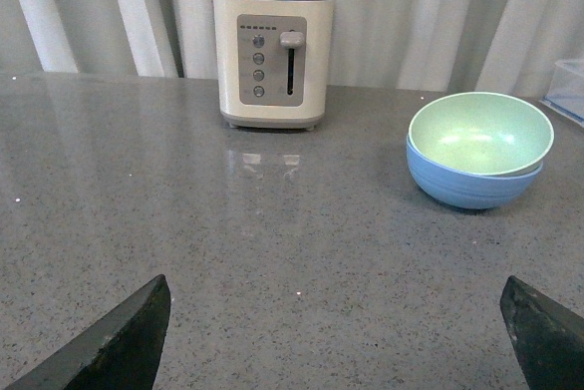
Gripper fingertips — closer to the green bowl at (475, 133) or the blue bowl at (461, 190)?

blue bowl

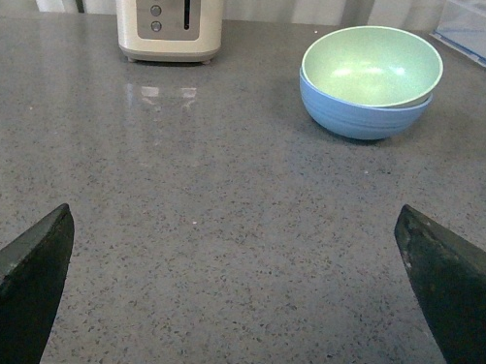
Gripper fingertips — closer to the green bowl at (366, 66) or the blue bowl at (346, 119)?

blue bowl

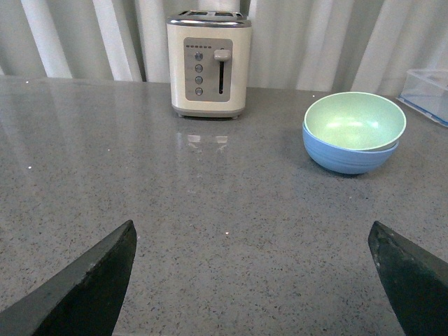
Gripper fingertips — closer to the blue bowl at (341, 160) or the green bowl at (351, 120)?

blue bowl

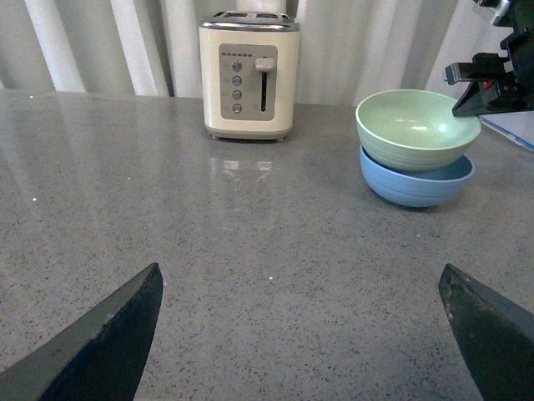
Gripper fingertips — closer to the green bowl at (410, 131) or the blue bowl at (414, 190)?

blue bowl

